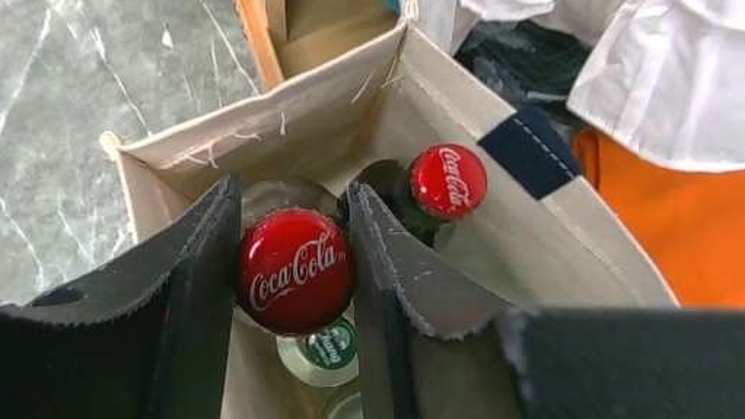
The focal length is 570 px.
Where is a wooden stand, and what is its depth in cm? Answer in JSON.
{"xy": [331, 13], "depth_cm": 52.2}
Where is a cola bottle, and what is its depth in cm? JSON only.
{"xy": [432, 191], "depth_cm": 20.4}
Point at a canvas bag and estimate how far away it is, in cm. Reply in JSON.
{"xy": [543, 243], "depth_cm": 27.8}
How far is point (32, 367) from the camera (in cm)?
3.9
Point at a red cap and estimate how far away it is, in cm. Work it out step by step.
Position in the image: (296, 276)
Endpoints: (295, 208), (295, 335)
Size in pixels = 335 - 208 = 127 px
Real size: about 2.7 cm
Distance = focal length * real size / size in pixels = 570 * 2.7 / 127 = 12.1 cm
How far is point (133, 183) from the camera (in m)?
0.230
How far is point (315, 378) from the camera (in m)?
0.313
